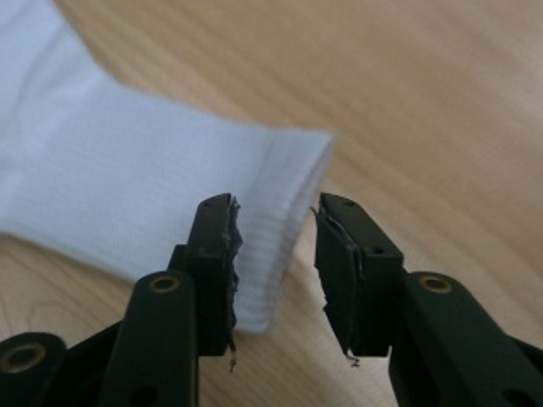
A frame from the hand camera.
The point at x=95, y=170 farther than the spot at pixel x=190, y=292 by (centimeters)? Digits only.
Answer: 7.8
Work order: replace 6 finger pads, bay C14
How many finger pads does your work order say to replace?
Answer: The work order says to replace 6 finger pads.
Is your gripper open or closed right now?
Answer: My gripper is open, with a gap between the fingers.
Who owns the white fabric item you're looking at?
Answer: I can't tell from the photo.
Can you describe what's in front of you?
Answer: A piece of white fabric, which looks like part of a sock, lies on a light wood-grain surface. My two black gripper fingers reach in from the bottom of the view, and their inner edges look ragged and worn.
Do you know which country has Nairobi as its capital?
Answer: Kenya.
